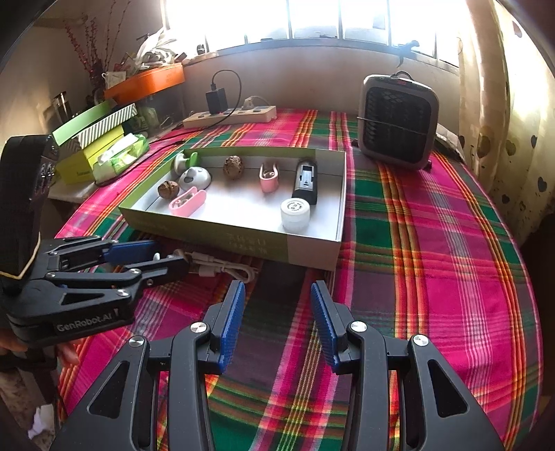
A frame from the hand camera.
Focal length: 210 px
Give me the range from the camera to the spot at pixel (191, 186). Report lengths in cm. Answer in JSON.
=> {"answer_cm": 24.9}
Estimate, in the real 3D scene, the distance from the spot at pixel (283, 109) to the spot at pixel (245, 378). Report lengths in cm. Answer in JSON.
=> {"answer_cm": 61.6}
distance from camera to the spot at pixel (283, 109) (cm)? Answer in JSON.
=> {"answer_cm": 53.6}
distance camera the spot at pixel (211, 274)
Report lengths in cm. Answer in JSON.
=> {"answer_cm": 16.8}
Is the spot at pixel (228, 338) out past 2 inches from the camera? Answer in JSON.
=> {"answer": true}
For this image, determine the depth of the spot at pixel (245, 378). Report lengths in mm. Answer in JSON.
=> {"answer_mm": 113}
